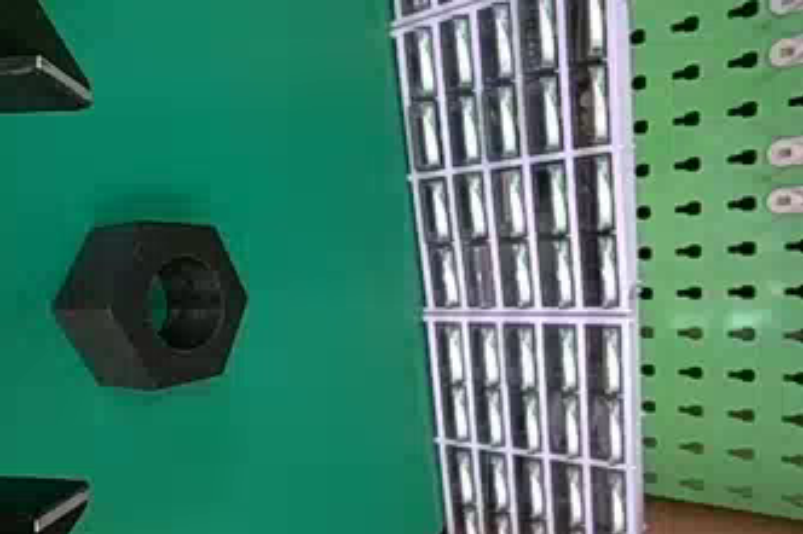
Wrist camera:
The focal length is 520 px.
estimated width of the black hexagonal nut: 100 millimetres
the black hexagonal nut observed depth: 258 millimetres
